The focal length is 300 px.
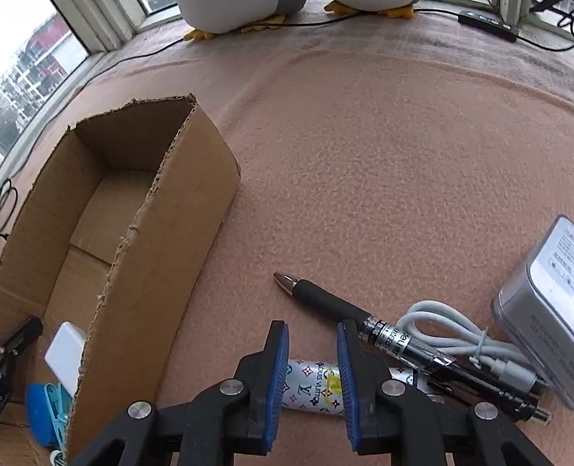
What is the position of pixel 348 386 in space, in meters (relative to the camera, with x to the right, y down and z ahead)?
(0.017, 0.043, 0.077)

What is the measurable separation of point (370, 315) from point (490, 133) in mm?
145

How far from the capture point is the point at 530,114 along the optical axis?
0.158 metres

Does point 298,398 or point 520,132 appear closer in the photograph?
point 298,398

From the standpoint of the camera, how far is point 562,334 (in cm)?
6.7

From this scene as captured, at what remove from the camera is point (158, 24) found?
1.562ft

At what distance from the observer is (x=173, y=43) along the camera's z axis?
0.384m

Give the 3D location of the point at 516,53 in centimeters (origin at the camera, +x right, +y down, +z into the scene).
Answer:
(21.5, -18.1, 19.3)

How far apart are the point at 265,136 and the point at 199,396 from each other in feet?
0.580

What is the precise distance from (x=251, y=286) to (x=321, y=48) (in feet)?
0.758

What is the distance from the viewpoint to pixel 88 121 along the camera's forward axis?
19.4 centimetres

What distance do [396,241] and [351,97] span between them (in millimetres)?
120

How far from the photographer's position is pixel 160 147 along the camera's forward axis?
19.1cm

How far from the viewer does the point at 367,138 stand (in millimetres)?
183

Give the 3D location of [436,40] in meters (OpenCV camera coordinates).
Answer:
(0.137, -0.188, 0.223)

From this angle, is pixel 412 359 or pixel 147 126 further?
pixel 147 126

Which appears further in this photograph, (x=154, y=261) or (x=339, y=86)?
(x=339, y=86)

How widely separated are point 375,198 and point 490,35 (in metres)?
0.256

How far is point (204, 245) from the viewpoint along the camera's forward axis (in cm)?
16.4

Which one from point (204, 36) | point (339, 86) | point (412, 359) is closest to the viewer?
point (412, 359)

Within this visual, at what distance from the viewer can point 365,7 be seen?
0.861 feet

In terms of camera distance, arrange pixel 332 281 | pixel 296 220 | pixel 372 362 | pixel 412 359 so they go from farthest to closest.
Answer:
1. pixel 296 220
2. pixel 332 281
3. pixel 412 359
4. pixel 372 362

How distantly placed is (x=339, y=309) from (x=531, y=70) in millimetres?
274
